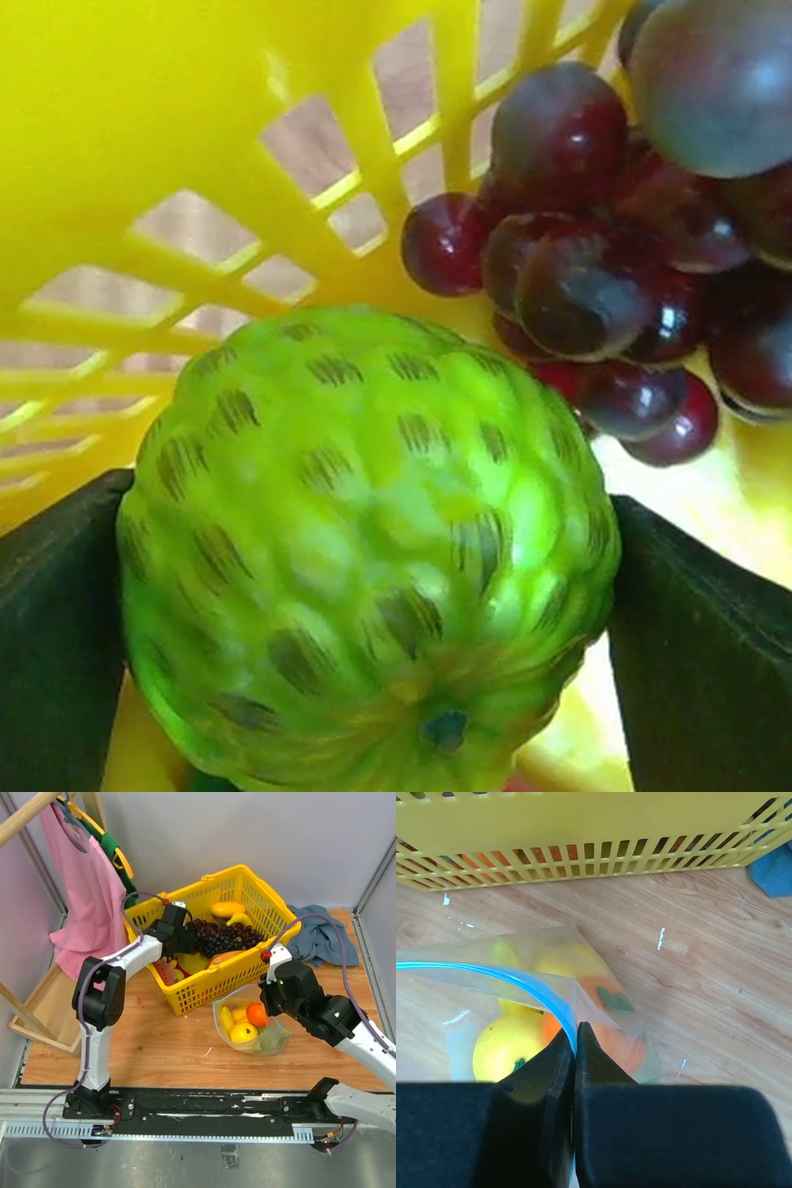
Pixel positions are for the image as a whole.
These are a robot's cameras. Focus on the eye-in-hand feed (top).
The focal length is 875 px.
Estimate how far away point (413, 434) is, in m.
0.104
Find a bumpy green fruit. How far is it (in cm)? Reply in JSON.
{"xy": [365, 544], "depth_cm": 9.9}
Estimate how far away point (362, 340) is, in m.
0.116
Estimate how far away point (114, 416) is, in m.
0.173
